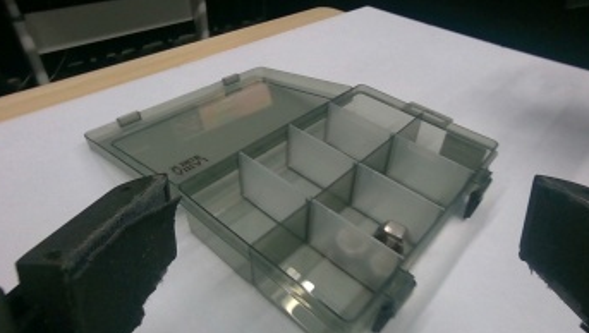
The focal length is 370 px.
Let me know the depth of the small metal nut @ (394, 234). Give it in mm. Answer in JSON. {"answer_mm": 233}
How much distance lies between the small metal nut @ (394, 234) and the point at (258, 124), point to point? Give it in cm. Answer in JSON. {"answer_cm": 16.8}
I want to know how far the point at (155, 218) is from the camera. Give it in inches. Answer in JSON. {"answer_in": 3.1}
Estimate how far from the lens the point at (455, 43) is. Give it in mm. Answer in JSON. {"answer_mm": 541}
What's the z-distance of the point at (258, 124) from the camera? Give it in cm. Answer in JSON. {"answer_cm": 34.5}
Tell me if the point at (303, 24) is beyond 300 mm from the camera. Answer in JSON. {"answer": true}
